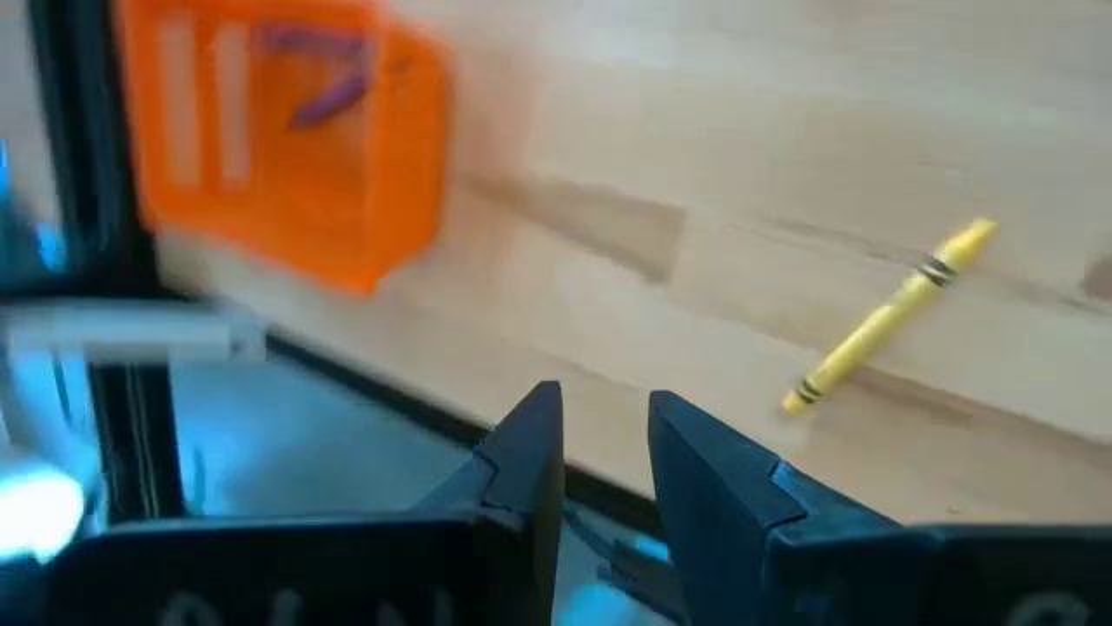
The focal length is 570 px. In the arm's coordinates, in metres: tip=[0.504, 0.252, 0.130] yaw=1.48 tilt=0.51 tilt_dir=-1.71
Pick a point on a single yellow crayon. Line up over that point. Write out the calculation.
Single yellow crayon: at (890, 317)
Going straight down, the gripper lands at: (756, 266)
Offset right in the picture: about 0.047 m
Offset up in the picture: about -0.013 m
Picture right, in the arm's axes = (cos(yaw), sin(yaw)) = (cos(1.48), sin(1.48)) = (0.091, 0.996)
Picture up, in the arm's axes = (-sin(yaw), cos(yaw)) = (-0.996, 0.091)
Move = offset right * picture right + offset up * picture up = 0.047 * (0.091, 0.996) + (-0.013) * (-0.996, 0.091) = (0.017, 0.046) m
Target = tip + move = (0.504, 0.252) + (0.017, 0.046) = (0.521, 0.298) m
Distance to move = sqrt(0.017^2 + 0.046^2) = 0.049 m
Lined up before moving (within 0.02 m)? 0.049 >= 0.02, so no
